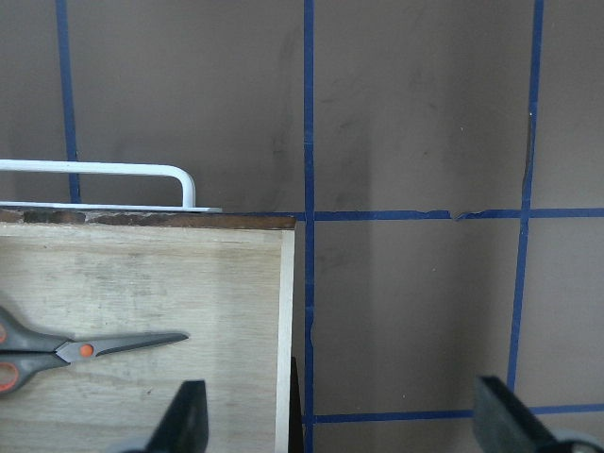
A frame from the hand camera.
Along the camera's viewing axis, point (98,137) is 17.6 inches out.
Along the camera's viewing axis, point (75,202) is 18.0 inches out.
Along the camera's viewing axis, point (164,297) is 14.1 inches out.
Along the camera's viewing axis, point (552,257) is 19.4 inches out.
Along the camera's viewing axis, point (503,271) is 19.4 inches out.
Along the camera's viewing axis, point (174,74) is 17.3 inches out.
